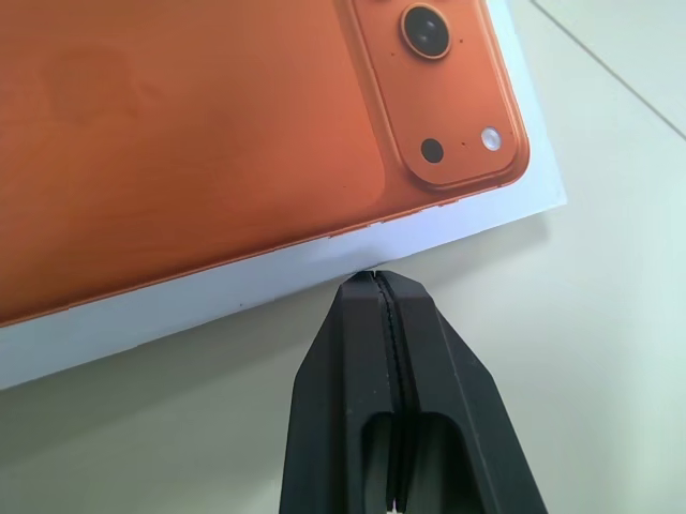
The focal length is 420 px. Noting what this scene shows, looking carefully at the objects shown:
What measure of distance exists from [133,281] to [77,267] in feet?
0.03

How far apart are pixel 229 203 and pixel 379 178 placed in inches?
1.47

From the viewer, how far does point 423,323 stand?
72mm

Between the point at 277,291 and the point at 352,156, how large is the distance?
1.51 inches

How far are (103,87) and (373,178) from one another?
62 millimetres

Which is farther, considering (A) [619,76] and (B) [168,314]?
(A) [619,76]

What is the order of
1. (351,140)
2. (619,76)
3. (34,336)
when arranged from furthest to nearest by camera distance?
(619,76), (351,140), (34,336)

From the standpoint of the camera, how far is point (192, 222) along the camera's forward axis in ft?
0.29

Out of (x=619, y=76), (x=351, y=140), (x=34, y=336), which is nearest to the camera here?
(x=34, y=336)

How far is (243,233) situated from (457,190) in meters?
0.06

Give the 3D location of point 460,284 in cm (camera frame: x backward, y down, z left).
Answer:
(-14.3, 1.0, -4.2)

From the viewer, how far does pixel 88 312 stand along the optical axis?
0.08 metres

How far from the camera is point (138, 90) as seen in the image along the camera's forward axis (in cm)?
8.7

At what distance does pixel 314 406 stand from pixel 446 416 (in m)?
0.02

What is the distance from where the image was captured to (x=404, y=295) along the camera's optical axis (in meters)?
0.08

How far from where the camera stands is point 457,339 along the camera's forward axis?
72 mm

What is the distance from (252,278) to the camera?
8.8 centimetres

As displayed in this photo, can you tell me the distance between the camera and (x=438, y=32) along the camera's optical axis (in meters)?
0.12

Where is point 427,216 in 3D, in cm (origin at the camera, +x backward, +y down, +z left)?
(-10.7, -1.0, -2.3)

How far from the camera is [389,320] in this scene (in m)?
0.08

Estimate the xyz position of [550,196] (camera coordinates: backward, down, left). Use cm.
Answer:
(-13.0, -1.9, -6.6)

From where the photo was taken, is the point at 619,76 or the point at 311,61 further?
the point at 619,76
